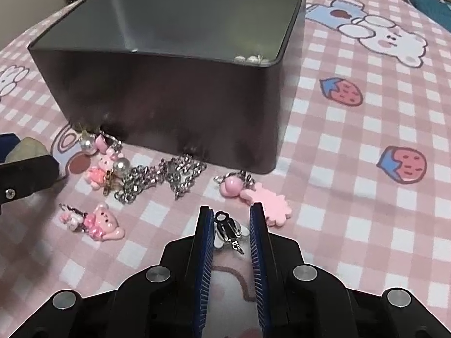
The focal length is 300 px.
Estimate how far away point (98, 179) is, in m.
0.158
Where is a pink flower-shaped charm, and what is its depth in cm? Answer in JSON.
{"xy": [276, 208], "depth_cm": 13.8}
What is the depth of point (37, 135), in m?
0.191
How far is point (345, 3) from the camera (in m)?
0.285
